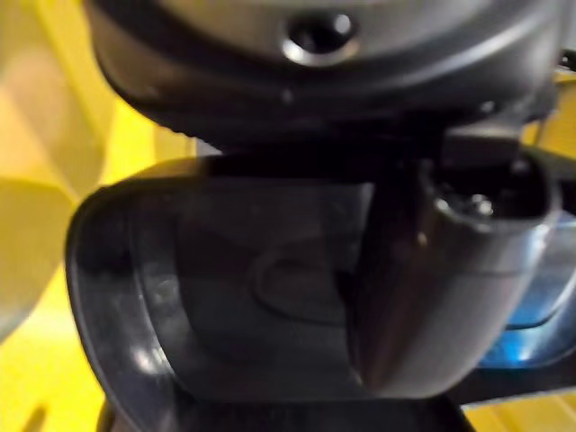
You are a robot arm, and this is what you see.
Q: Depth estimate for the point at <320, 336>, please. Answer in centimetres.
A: 11.6cm
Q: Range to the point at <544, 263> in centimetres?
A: 11.9cm
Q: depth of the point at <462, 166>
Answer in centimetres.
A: 5.2cm
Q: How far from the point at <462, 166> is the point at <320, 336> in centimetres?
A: 8.9cm
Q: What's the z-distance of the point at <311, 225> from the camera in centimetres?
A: 9.1cm
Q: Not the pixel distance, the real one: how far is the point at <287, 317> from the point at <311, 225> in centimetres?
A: 4.3cm
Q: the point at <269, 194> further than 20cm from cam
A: no
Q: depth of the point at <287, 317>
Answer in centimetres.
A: 11.2cm
